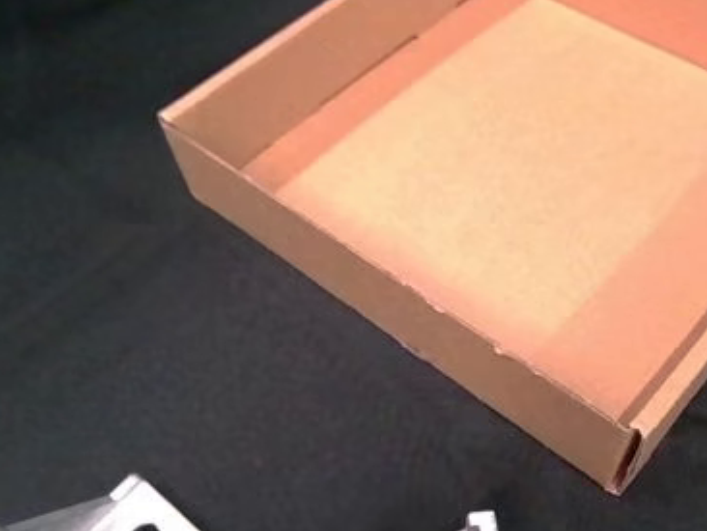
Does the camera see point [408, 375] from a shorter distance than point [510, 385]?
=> no
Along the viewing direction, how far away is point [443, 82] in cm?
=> 33.8 cm
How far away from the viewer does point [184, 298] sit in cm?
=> 28.1 cm
